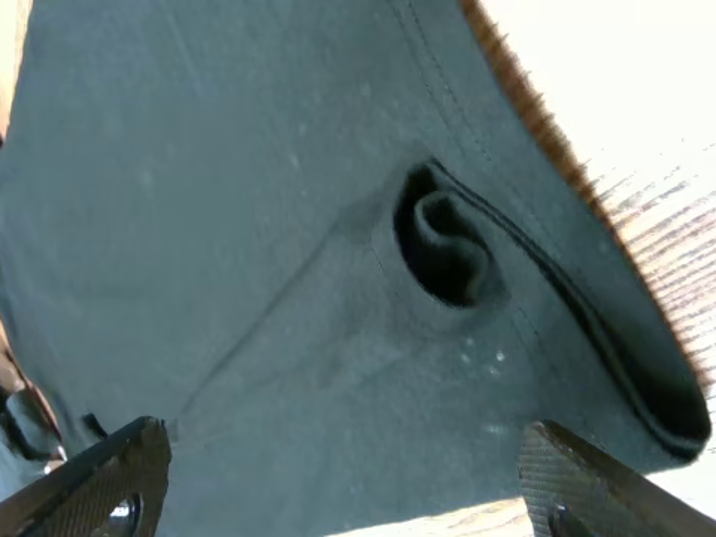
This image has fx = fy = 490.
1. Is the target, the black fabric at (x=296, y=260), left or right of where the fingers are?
Left
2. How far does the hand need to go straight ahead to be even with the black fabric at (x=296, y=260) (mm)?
Approximately 121 mm
